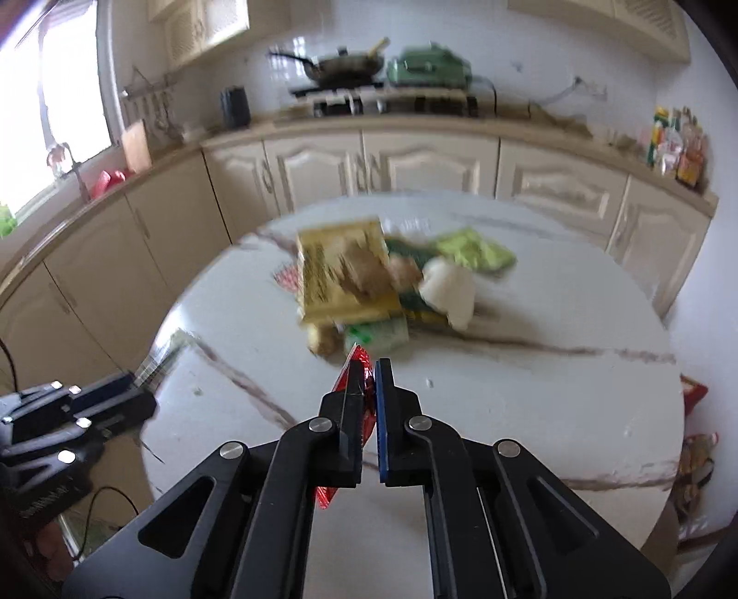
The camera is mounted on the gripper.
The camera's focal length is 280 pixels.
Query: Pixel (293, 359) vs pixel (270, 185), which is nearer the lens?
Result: Pixel (293, 359)
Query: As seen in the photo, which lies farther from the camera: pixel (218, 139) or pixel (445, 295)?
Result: Pixel (218, 139)
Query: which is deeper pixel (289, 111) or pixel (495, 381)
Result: Pixel (289, 111)
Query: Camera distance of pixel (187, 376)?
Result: ~0.210 m
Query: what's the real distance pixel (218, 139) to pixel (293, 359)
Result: ~1.161 m
